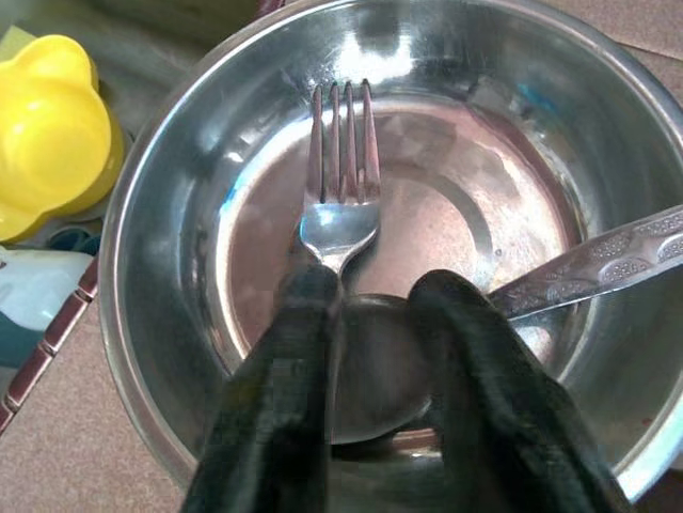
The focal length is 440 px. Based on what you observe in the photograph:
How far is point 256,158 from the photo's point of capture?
14.9 cm

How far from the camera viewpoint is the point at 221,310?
14.0 centimetres

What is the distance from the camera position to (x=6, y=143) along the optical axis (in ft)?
1.04

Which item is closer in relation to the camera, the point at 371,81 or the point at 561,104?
the point at 561,104

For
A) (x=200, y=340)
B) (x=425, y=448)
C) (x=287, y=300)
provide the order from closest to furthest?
(x=287, y=300)
(x=425, y=448)
(x=200, y=340)

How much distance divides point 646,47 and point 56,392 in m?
0.23

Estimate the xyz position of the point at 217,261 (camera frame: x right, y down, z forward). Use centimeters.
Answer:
(-4.2, 0.2, 14.4)

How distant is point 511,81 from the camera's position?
0.440 feet

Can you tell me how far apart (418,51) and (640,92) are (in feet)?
0.21

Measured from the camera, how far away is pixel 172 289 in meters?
0.13

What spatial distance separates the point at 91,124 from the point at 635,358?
36.1 centimetres

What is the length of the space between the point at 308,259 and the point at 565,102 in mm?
90

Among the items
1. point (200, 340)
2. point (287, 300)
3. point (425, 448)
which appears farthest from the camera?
point (200, 340)

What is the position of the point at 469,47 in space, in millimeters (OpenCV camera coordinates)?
(40, -65, 135)

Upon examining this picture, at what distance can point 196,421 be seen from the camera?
11.1 cm

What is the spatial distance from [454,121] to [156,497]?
0.499 ft

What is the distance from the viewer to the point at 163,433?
0.10m

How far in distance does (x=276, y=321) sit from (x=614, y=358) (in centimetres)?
9.0

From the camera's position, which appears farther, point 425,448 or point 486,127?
point 486,127

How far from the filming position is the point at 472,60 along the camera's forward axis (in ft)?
0.45

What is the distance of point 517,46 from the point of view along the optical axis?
128mm

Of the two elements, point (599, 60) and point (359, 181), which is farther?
point (359, 181)

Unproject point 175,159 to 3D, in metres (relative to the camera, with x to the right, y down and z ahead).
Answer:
(-0.053, -0.030, 0.136)
